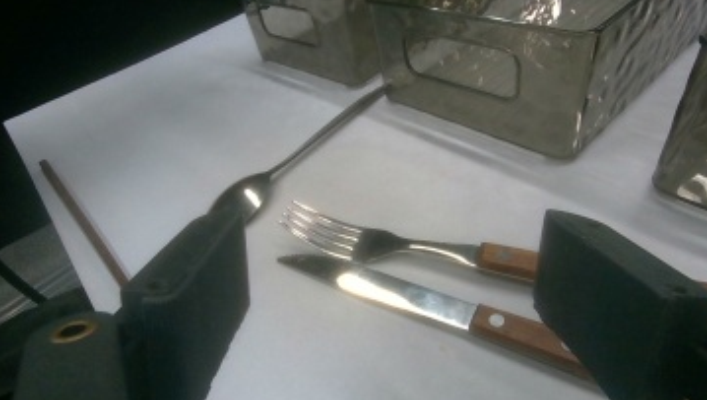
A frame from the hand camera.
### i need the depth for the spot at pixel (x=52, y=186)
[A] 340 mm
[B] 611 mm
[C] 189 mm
A

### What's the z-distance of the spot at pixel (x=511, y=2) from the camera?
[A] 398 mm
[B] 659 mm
A

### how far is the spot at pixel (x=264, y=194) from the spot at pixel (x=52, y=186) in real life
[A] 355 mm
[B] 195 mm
B

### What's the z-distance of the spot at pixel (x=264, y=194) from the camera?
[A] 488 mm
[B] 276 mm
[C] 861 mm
B

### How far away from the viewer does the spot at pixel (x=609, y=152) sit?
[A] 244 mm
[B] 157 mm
A

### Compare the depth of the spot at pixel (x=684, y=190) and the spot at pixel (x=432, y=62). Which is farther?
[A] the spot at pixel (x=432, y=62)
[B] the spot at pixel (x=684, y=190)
A

